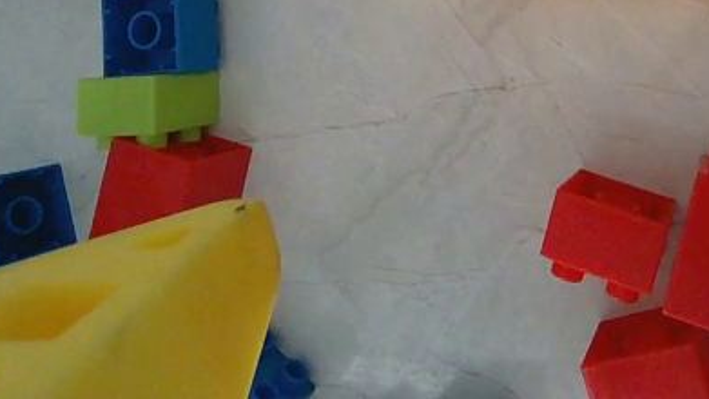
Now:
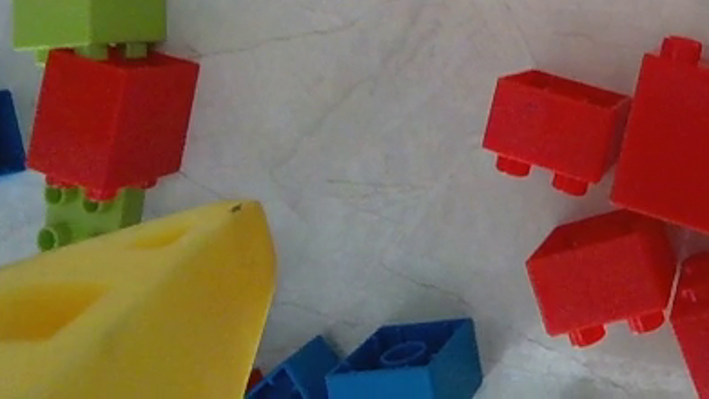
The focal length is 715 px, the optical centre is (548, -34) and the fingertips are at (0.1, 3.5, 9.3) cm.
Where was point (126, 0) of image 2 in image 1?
[185, 89]
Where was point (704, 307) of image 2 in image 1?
out of view
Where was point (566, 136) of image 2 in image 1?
[620, 248]
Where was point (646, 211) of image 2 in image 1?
[698, 323]
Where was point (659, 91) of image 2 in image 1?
out of view
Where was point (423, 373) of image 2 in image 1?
out of view
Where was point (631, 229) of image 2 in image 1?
[683, 339]
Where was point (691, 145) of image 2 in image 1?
out of view
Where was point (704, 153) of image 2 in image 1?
out of view
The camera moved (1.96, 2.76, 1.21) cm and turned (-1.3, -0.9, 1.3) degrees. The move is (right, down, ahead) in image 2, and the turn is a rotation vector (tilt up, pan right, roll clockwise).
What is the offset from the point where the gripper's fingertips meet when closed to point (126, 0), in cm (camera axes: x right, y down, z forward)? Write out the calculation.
Same point in image 1: (185, 89)
Lens distortion: small
Without the rotation = (185, 89) rotated by (1.3, 0.9, -1.3) degrees = (203, 79)
Disparity in y = 79 - 0 = 79 px
Pixels from centre = 79 - (-34) = 113 px
Depth = (focal length * move down - pixels from centre * move ahead) / disparity = (715 * 2.76 - 113 * 1.21) / 79 = (1973.4 - 136.73) / 79 = 1836.67 / 79 = 23.2 cm
Right of the camera ≈ -13.9 cm
Down from the camera ≈ 1.1 cm
From the fingertips = (right, down, depth) - fingertips = (-13.9, 1.1, 23.2) - (0.1, 3.5, 9.3) = (-14.0, -2.4, 13.9) cm
Would the fingertips close on that exact spot? no
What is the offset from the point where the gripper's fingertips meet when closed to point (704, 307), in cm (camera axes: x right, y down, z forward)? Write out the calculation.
Same point in image 1: out of view, so can't triangulate
Depth by eye ≈ 17.0 cm
Right of the camera = (x - centre x) * depth / focal length = (704 - 548) * 17.0 / 715 = 3.7 cm
Down from the camera = (y - centre y) * depth / focal length = (307 - (-34)) * 17.0 / 715 = 8.1 cm
From the fingertips = (right, down, depth) - fingertips = (3.7, 8.1, 17.0) - (0.1, 3.5, 9.3) = (3.6, 4.6, 7.7) cm
Would the fingertips close on that exact spot? no
